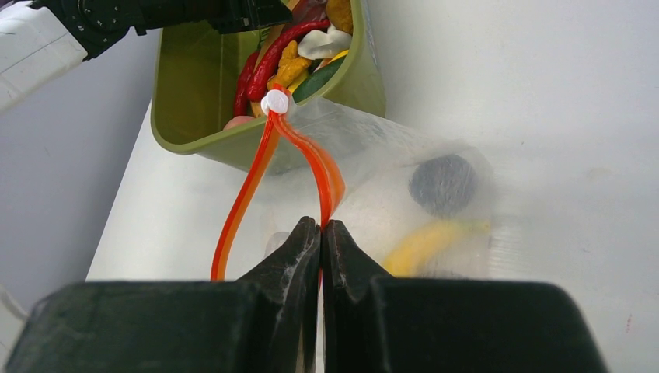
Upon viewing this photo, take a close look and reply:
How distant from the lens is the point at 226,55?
21.00 inches

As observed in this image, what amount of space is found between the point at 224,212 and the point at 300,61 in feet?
0.86

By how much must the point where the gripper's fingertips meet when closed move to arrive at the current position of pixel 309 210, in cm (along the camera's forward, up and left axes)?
(31.3, -1.7, 2.1)

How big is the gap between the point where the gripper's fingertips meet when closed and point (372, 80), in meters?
0.27

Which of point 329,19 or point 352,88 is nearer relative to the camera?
point 352,88

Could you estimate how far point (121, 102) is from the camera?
69.0cm

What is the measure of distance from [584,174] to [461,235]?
0.14m

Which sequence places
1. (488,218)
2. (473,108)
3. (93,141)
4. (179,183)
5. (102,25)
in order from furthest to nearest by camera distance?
1. (93,141)
2. (179,183)
3. (473,108)
4. (488,218)
5. (102,25)

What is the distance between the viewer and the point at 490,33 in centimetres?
42.7

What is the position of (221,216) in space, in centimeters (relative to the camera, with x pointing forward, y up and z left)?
(53.6, -5.0, 16.8)

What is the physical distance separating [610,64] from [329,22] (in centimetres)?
33.2

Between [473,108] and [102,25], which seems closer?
[102,25]

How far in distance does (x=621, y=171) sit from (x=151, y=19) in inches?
19.95

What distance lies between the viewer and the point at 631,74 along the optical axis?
0.35 m

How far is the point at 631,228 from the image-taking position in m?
0.31

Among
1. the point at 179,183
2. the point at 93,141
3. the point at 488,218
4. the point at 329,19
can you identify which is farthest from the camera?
the point at 93,141

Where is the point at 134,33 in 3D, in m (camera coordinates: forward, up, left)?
(0.690, 0.316, 0.399)

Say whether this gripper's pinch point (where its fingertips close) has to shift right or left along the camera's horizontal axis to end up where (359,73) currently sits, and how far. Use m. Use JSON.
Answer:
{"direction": "right", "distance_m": 0.035}

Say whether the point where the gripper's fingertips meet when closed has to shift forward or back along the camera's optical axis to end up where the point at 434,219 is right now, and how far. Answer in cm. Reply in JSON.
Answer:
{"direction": "forward", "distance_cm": 23.4}

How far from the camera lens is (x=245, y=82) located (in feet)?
1.65

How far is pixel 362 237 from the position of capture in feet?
1.30

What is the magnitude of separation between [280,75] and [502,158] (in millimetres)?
298

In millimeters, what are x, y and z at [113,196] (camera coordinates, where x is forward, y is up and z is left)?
(708, -24, 453)

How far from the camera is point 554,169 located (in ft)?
1.16

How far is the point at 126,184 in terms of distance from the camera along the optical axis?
0.67 m

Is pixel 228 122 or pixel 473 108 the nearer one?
pixel 473 108

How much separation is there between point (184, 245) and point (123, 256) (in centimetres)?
15.5
